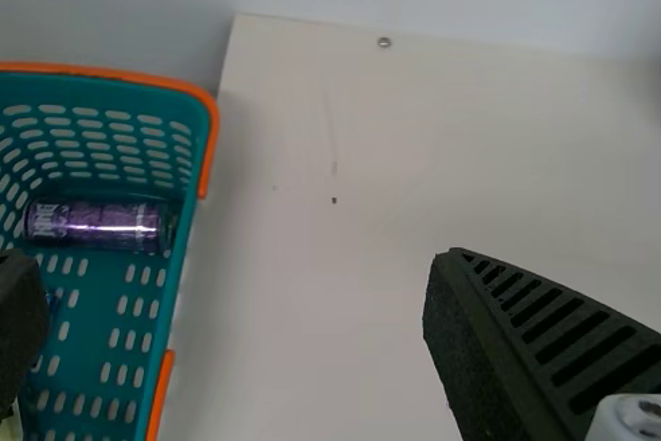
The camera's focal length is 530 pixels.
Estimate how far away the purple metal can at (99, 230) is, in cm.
57.9
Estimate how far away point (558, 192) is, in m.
0.50
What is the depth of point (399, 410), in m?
0.41
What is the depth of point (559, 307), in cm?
8.9
